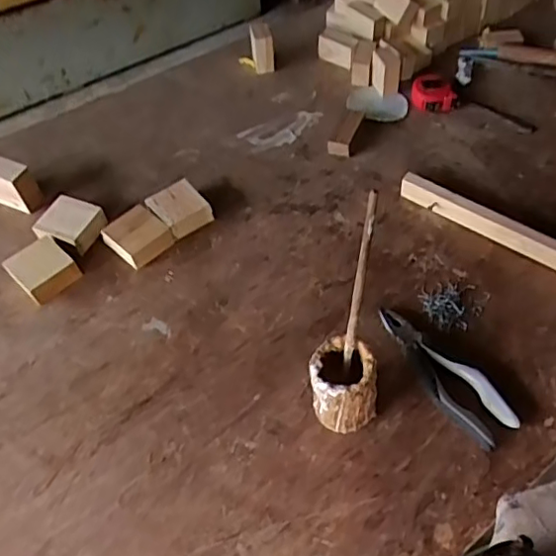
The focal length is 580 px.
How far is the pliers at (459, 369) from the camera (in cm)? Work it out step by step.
Edge pixels: (387, 308), (506, 427)
Physical size parallel to the image plane ≈ 18.4 cm
Apparent size = √((506 − 387)² + (427 − 308)²) = 168 px
Distance = focal length × physical size ÷ apparent size = 580 × 18.4 ÷ 168 = 63.5 cm
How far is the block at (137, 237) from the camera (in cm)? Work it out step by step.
Edge pixels: (115, 253), (160, 219)
Physical size parallel to the image plane ≈ 7.0 cm
Apparent size = √((160 − 115)² + (253 − 219)²) = 56 px
Distance = focal length × physical size ÷ apparent size = 580 × 7.0 ÷ 56 = 72.5 cm
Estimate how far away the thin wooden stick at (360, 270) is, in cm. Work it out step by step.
Edge pixels: (374, 189), (345, 371)
Physical size parallel to the image plane ≈ 17.2 cm
Apparent size = √((374 − 345)² + (371 − 189)²) = 184 px
Distance = focal length × physical size ÷ apparent size = 580 × 17.2 ÷ 184 = 54.2 cm
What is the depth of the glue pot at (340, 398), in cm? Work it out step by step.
Edge pixels: (343, 335), (343, 434)
Physical size parallel to the image plane ≈ 9.9 cm
Apparent size = 434 − 335 = 99 px
Distance = focal length × physical size ÷ apparent size = 580 × 9.9 ÷ 99 = 58.0 cm
